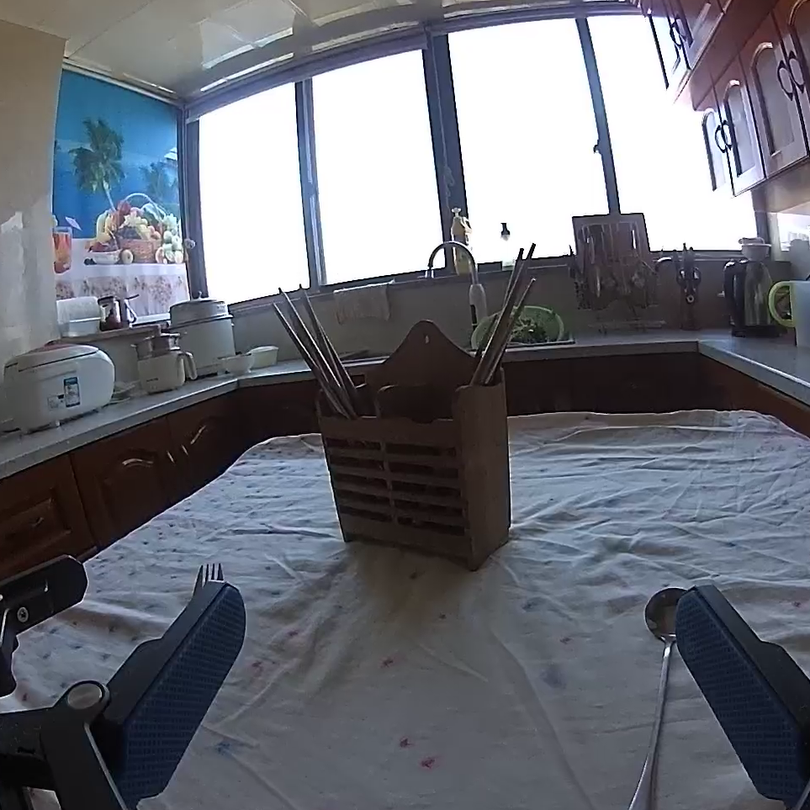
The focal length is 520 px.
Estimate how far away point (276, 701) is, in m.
0.256
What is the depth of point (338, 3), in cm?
158.2
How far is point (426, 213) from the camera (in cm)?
212.8
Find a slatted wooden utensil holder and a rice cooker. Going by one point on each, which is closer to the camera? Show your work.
Slatted wooden utensil holder: at (420, 474), depth ~ 40.0 cm
Rice cooker: at (55, 383), depth ~ 110.5 cm
Compare the depths: 40.0 < 110.5
Answer: slatted wooden utensil holder
